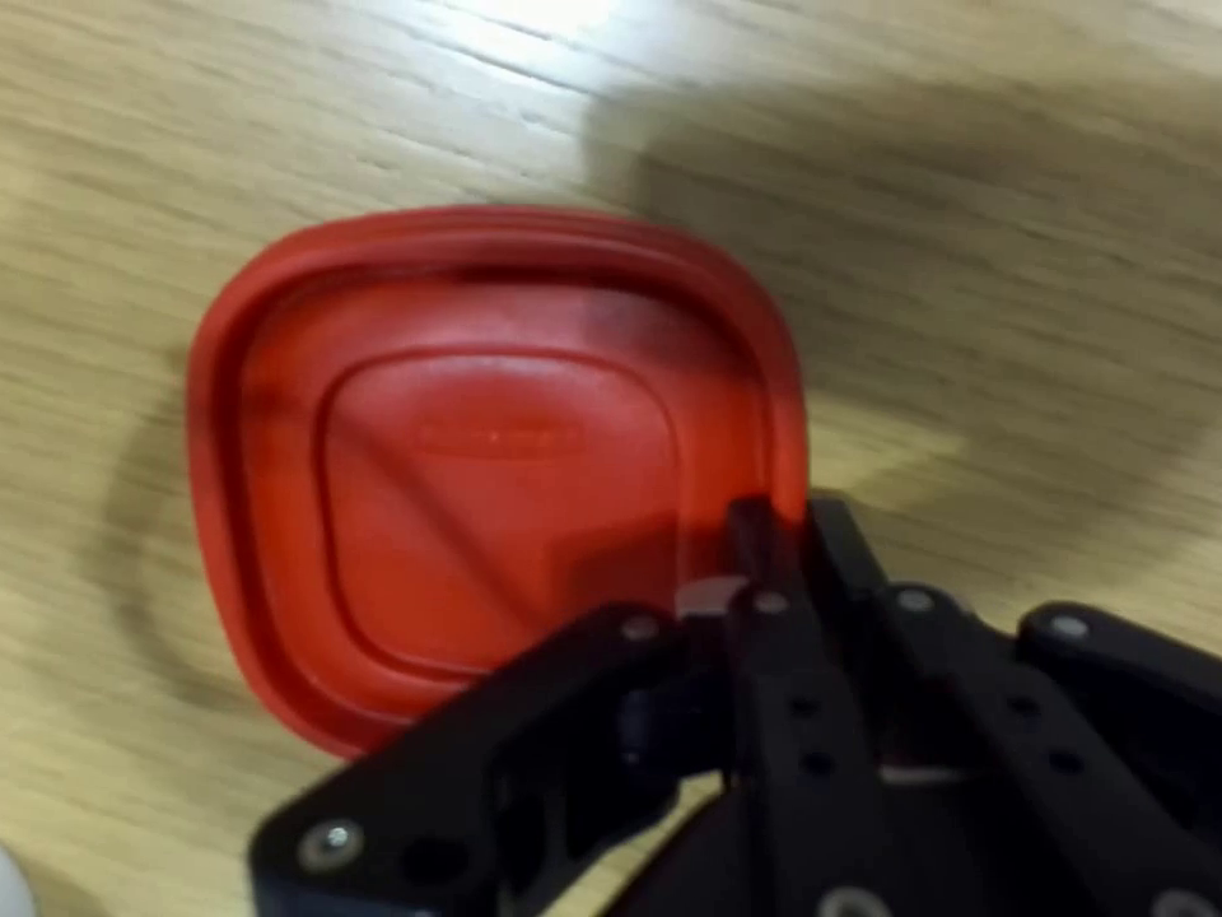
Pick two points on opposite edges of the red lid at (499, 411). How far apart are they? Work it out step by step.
True span ~ 11.4 cm
Edge pixels: (204, 552), (758, 289)
Span in the image = sqrt((758 - 204)**2 + (552 - 289)**2) = 613 px
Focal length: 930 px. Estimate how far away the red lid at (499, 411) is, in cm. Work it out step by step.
Distance from the camera = focal length * true span / span in the image = 930 * 11.4 / 613 = 17.3 cm
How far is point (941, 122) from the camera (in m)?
0.151
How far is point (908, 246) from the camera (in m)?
0.159
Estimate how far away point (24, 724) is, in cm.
20.9
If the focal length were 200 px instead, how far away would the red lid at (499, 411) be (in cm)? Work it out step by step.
Distance from the camera = focal length * true span / span in the image = 200 * 11.4 / 613 = 3.7 cm
